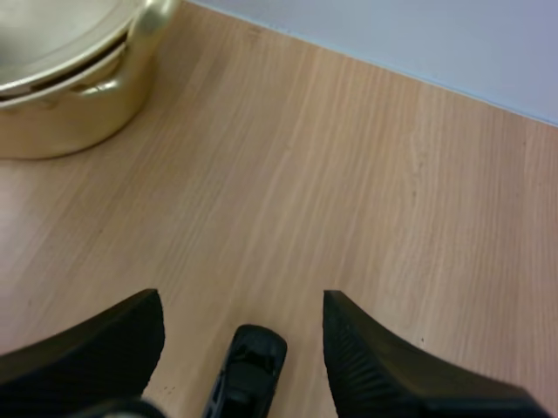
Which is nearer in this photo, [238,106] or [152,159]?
[152,159]

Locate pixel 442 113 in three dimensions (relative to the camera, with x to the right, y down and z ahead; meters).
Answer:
(0.117, -0.072, 0.243)

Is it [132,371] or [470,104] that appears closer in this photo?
[132,371]

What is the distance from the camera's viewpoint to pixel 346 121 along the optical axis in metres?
0.231

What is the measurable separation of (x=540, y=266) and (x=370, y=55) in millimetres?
182

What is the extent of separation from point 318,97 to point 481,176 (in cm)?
12.3

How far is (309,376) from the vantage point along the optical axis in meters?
0.171

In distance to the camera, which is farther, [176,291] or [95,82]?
[176,291]

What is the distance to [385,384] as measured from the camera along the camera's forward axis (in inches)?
2.59

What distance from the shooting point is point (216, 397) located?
146 millimetres

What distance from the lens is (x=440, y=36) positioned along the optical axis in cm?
21.8

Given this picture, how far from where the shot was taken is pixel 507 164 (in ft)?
0.764

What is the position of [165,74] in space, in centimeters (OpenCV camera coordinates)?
(-7.9, -9.5, 23.0)

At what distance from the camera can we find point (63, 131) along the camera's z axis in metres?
0.175

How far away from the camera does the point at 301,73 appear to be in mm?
242

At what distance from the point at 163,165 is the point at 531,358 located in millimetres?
239

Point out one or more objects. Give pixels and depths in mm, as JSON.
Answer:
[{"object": "car", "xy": [248, 367], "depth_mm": 153}]

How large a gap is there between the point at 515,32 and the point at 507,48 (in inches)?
0.42
